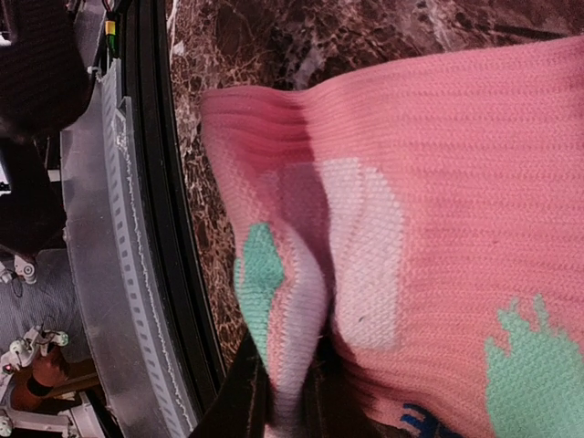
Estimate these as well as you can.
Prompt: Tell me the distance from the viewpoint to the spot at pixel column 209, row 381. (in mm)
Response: 153 millimetres

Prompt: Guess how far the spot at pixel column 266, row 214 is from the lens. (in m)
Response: 0.070 metres

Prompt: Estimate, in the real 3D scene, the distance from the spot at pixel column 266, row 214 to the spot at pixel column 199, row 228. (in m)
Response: 0.078 metres

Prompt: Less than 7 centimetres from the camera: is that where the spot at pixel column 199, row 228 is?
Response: Nope

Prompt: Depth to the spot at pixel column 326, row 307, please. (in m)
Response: 0.066 metres

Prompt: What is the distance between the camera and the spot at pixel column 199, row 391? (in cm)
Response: 16.6 centimetres

